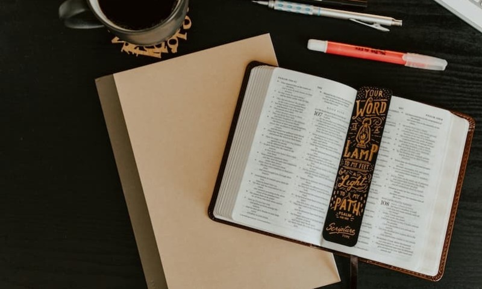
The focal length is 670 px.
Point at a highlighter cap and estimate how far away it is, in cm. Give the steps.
Pixel: (424, 62)
Edge pixels: (402, 58), (446, 65)
Size in pixels = √((446 − 402)² + (65 − 58)²) = 45 px
True size ≈ 4.3 cm
Distance from the camera = focal length × true size ÷ size in pixels = 670 × 4.3 ÷ 45 = 64.0 cm
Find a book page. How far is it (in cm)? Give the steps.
Pixel: (408, 188)
Edge pixels: (390, 264), (426, 105)
Size in pixels = √((426 − 390)² + (264 − 105)²) = 163 px
True size ≈ 15.4 cm
Distance from the camera = focal length × true size ÷ size in pixels = 670 × 15.4 ÷ 163 = 63.3 cm
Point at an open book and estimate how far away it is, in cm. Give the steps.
Pixel: (309, 163)
Edge pixels: (230, 138), (456, 203)
Size in pixels = √((456 − 230)² + (203 − 138)²) = 235 px
True size ≈ 22.1 cm
Distance from the camera = focal length × true size ÷ size in pixels = 670 × 22.1 ÷ 235 = 63.0 cm
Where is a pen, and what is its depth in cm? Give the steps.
Pixel: (378, 55)
Edge pixels: (308, 44), (446, 65)
Size in pixels = √((446 − 308)² + (65 − 44)²) = 140 px
True size ≈ 13.5 cm
Distance from the camera = focal length × true size ÷ size in pixels = 670 × 13.5 ÷ 140 = 64.6 cm
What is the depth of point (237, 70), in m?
0.652
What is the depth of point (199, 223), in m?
0.643
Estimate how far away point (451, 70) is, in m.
0.661
